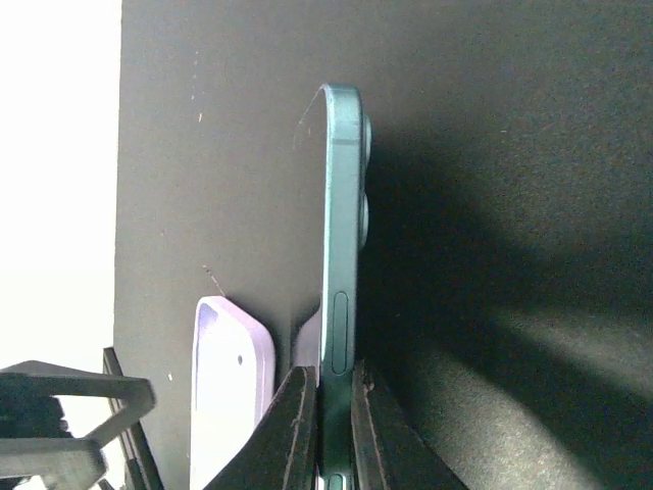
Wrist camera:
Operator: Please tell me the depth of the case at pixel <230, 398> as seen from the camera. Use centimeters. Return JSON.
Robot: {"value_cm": 21.3}
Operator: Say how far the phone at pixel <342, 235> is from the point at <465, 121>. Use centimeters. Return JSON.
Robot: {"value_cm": 4.5}
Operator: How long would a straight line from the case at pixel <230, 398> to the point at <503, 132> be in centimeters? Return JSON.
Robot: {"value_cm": 18.6}
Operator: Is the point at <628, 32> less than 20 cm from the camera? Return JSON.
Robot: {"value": true}
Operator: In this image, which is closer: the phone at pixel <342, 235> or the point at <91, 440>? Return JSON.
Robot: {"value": "phone at pixel <342, 235>"}
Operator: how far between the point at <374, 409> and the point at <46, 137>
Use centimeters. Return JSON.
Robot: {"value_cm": 55.3}
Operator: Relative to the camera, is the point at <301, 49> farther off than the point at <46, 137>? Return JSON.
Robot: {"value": false}
